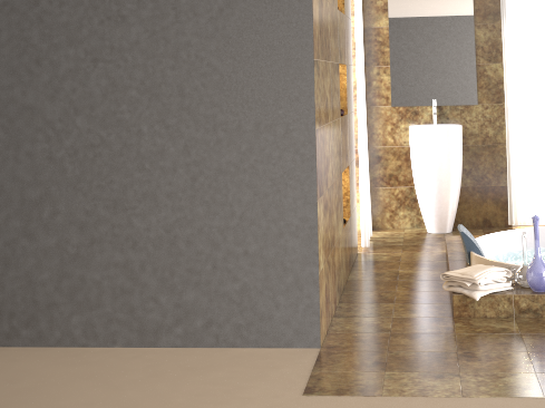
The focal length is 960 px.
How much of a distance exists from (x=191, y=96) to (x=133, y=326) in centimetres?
119

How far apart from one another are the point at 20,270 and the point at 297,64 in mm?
1788

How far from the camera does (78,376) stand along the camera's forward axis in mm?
4823

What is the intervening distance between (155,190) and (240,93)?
662mm

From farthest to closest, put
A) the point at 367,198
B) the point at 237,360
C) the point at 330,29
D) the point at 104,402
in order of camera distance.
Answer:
the point at 367,198
the point at 330,29
the point at 237,360
the point at 104,402

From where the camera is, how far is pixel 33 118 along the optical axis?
5.21 meters

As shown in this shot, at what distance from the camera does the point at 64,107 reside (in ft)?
17.0

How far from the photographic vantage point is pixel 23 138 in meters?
5.23

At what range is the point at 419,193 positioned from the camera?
332 inches

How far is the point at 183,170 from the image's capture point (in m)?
5.12

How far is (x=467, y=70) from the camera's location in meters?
8.54

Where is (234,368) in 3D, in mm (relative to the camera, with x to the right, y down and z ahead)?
(-170, 734, 4840)

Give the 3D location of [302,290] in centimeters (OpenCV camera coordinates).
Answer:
(15, 41, 509)

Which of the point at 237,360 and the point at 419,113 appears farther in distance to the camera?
the point at 419,113

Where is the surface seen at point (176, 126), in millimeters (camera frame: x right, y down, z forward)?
(-499, -399, 5097)

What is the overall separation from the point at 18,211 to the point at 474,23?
4752 mm

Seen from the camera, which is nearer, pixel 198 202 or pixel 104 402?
pixel 104 402

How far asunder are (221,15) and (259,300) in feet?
4.76

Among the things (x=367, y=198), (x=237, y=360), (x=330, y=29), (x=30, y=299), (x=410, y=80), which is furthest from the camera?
(x=410, y=80)

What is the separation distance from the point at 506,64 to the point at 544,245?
1.96 metres

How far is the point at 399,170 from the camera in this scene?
8.75 metres

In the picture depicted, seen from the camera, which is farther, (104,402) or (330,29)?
(330,29)

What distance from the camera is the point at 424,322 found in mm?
5529
